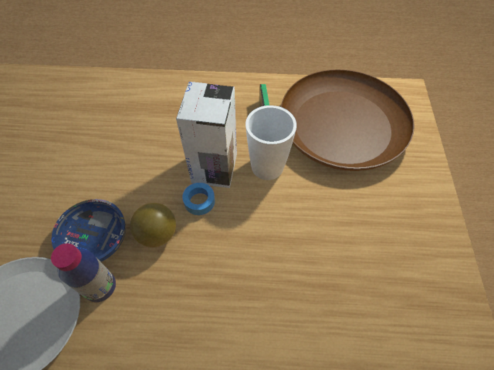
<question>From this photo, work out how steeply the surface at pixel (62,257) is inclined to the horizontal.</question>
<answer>0°</answer>
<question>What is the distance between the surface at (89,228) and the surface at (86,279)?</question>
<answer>14 cm</answer>
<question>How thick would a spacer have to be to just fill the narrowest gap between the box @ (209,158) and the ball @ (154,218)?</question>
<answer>7 cm</answer>
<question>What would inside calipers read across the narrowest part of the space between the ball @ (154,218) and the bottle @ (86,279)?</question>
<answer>5 cm</answer>
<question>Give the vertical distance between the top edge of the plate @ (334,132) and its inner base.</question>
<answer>3 cm</answer>
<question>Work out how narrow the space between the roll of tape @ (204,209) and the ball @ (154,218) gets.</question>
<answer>3 cm</answer>
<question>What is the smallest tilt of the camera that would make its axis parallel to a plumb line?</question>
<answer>32°</answer>
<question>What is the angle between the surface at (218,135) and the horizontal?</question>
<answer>90°</answer>
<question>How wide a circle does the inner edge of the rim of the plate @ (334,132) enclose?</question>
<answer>24 cm</answer>
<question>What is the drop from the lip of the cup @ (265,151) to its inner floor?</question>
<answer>11 cm</answer>
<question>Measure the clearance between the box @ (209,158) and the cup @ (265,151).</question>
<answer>2 cm</answer>
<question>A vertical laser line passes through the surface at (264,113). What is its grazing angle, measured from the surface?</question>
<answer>3°</answer>
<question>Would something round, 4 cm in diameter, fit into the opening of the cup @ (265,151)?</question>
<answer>yes</answer>
